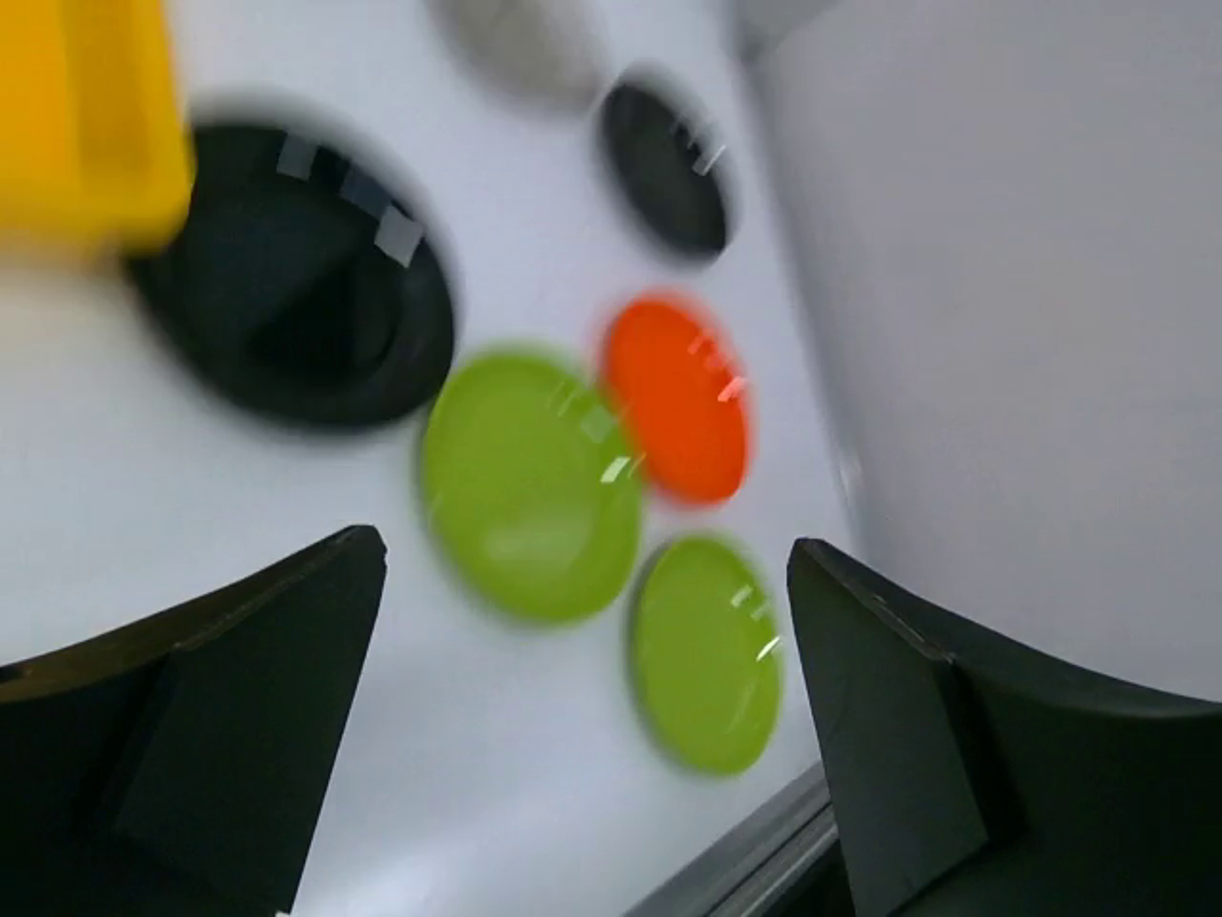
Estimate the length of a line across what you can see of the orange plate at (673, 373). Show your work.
True size ≈ 14.9 cm
Edges: (635, 301), (730, 495)
Size in pixels = √((730 − 635)² + (495 − 301)²) = 216 px
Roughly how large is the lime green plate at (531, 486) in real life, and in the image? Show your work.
True size ≈ 14.8 cm
Edges: (532, 352), (532, 619)
Size in pixels = 619 − 352 = 267 px
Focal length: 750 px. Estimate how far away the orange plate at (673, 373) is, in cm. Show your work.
Distance = focal length × true size / size in pixels = 750 × 14.9 / 216 = 51.7 cm
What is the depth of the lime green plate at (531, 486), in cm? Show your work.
Distance = focal length × true size / size in pixels = 750 × 14.8 / 267 = 41.6 cm
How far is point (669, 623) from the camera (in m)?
0.459
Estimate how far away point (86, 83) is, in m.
0.269
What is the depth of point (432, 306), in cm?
37.2
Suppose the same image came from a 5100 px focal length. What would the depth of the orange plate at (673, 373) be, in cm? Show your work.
Distance = focal length × true size / size in pixels = 5100 × 14.9 / 216 = 351.8 cm
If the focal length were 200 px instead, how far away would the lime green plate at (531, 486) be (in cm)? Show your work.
Distance = focal length × true size / size in pixels = 200 × 14.8 / 267 = 11.1 cm
